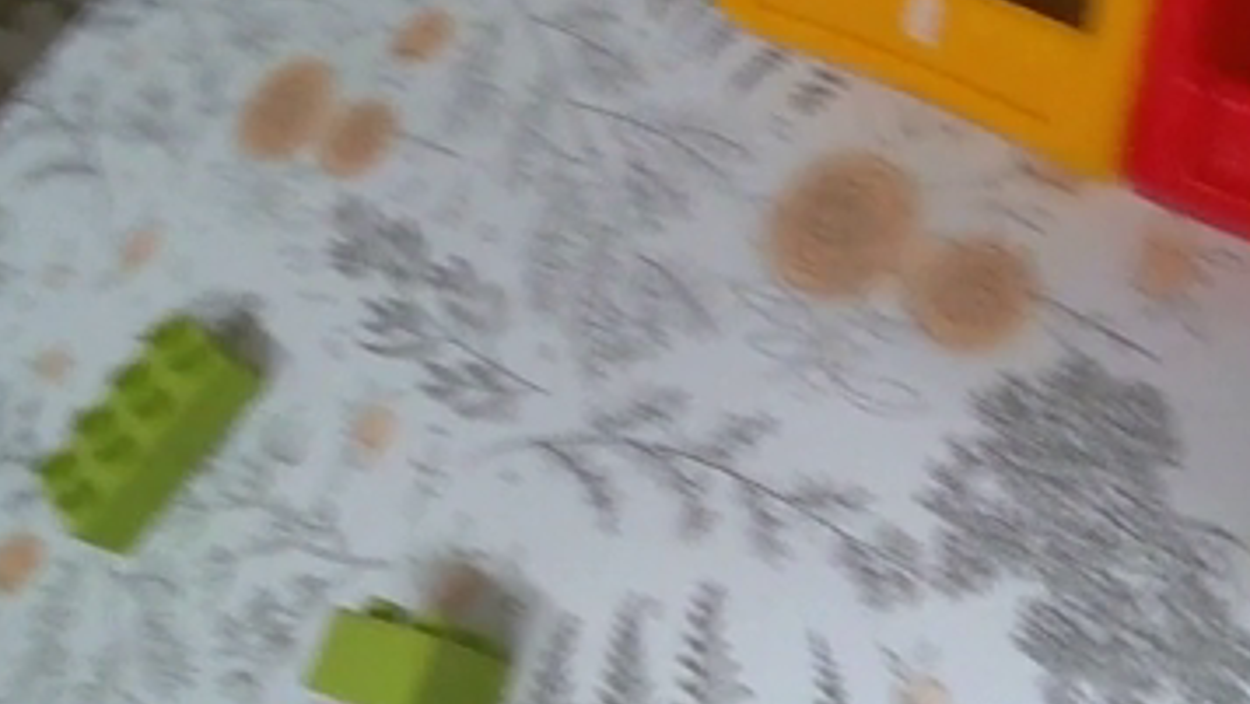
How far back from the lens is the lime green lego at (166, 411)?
I'd estimate 38.1 centimeters.

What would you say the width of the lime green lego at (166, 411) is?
Around 3.3 centimeters across.

